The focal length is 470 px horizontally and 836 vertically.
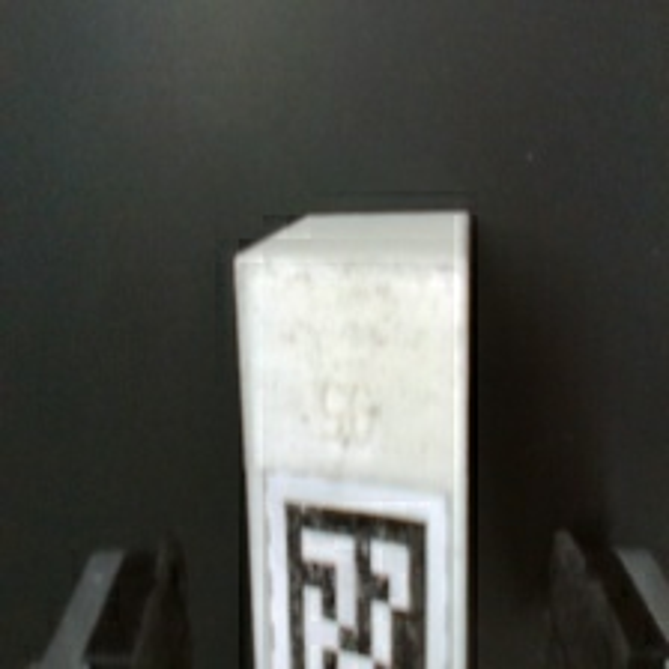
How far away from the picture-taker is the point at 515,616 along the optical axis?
9.1 cm

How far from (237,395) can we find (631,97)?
79 millimetres

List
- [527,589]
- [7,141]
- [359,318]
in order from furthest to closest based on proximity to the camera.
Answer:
[7,141]
[527,589]
[359,318]

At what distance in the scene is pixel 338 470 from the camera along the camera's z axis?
64mm

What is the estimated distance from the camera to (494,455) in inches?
3.47

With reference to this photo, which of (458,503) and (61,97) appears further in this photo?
(61,97)

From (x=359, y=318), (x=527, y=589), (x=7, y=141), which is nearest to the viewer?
(x=359, y=318)

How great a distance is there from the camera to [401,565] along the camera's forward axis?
0.06 meters

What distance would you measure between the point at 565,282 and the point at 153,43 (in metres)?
0.08

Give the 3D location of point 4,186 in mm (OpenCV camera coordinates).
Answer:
(-79, -19, 112)

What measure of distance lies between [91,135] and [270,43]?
44 millimetres

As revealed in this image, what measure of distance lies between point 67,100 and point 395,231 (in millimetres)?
77

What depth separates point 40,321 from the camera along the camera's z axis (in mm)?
114

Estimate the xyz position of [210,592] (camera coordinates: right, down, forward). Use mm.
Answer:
(-30, 35, 110)

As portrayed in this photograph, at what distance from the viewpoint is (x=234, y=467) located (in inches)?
4.10

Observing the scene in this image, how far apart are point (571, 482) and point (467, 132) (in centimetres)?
4.0

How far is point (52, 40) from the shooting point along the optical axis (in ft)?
0.34

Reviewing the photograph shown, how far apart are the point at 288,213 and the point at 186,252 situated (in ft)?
0.08

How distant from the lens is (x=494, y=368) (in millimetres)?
86

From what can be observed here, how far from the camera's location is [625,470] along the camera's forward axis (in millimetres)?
82

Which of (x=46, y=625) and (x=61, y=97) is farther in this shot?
(x=46, y=625)

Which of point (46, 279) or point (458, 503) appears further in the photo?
point (46, 279)

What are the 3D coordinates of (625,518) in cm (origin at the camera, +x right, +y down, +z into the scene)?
(5.1, 1.9, 8.3)
